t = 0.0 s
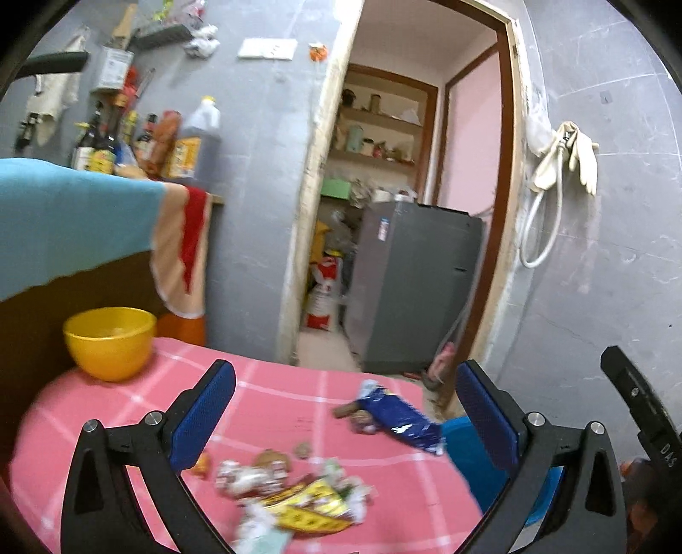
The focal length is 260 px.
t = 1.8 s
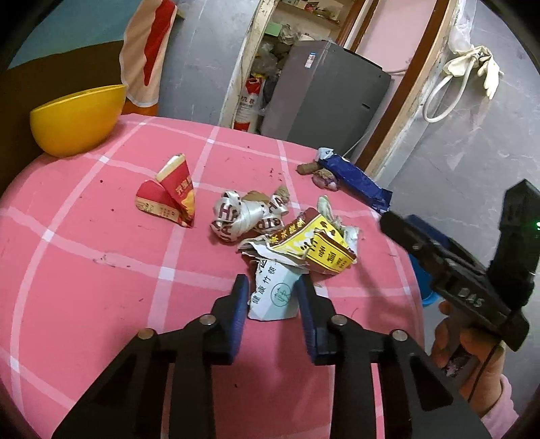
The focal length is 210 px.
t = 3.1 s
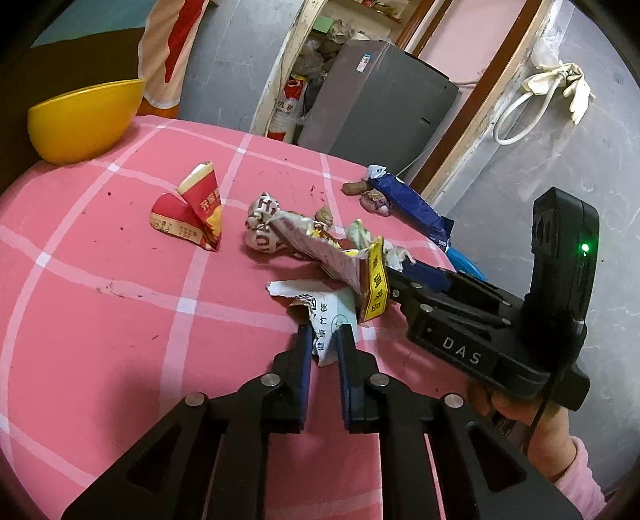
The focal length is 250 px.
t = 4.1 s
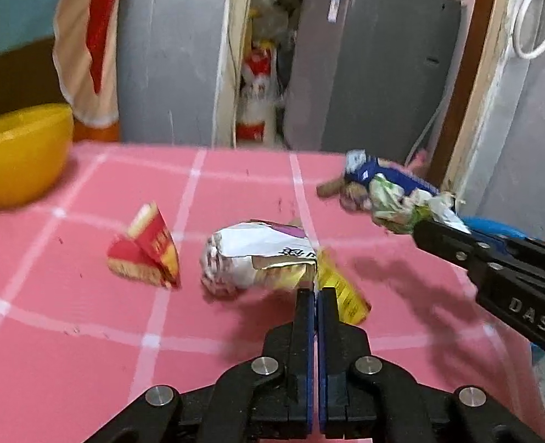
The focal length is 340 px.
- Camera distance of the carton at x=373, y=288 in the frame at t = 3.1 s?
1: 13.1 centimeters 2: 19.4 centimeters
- 1
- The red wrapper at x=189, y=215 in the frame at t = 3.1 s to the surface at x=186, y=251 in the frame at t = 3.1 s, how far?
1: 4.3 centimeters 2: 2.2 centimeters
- 2
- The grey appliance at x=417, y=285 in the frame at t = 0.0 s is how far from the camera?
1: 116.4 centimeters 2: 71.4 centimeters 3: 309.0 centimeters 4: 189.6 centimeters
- 1
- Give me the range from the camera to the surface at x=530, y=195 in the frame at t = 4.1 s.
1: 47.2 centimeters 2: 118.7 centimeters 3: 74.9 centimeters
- 3
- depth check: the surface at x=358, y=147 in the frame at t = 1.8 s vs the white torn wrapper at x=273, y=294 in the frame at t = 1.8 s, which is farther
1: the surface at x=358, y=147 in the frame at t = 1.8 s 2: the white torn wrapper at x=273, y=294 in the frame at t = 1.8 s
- 1
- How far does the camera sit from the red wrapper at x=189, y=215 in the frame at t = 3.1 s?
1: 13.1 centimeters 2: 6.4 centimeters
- 1
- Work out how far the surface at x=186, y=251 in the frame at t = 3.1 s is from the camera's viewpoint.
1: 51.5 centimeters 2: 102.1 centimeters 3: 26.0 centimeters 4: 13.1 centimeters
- 4
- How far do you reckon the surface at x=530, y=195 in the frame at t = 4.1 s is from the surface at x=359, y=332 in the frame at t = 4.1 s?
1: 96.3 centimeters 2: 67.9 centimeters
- 1
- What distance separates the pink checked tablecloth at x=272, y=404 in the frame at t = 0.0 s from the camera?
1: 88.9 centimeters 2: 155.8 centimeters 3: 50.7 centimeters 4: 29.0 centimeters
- 4
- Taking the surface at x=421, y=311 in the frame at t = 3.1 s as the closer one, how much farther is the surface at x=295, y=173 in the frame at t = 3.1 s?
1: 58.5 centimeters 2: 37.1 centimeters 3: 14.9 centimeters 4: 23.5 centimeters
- 3
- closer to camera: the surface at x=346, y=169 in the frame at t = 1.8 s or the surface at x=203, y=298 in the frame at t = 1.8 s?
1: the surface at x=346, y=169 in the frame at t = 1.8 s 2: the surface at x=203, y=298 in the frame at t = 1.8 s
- 2
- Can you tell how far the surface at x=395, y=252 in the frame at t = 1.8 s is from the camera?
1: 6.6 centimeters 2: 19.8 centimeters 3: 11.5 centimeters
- 2
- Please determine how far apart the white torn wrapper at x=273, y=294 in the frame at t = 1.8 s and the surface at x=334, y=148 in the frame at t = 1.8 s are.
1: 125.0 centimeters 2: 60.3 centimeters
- 1
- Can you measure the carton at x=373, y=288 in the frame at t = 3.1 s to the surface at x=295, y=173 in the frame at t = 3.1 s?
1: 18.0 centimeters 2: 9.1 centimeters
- 1
